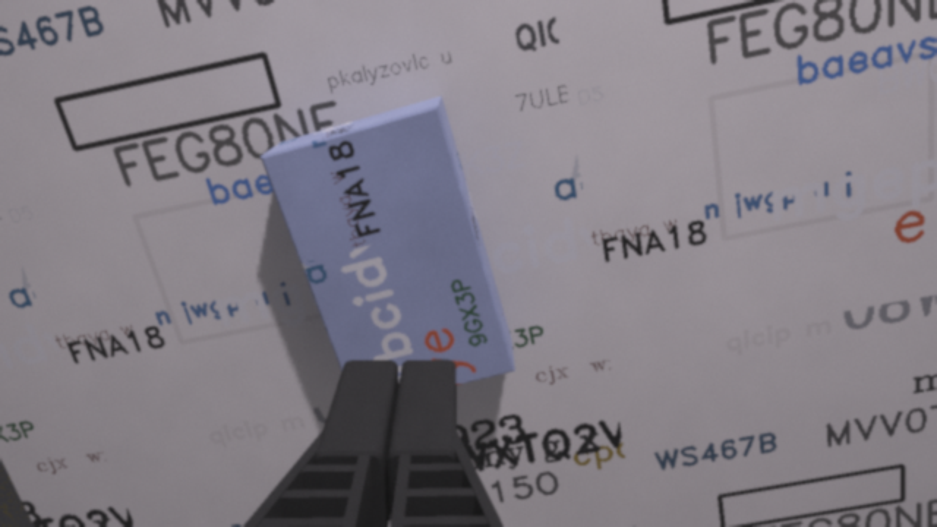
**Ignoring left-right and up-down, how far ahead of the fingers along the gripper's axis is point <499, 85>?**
Roughly 125 mm.

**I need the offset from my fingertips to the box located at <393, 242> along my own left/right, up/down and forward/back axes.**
Left 9 mm, up 1 mm, forward 100 mm.

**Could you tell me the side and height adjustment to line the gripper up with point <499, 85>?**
Right 25 mm, up 47 mm.

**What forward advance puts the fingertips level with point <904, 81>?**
Roughly 121 mm.

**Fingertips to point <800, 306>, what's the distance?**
Roughly 186 mm.

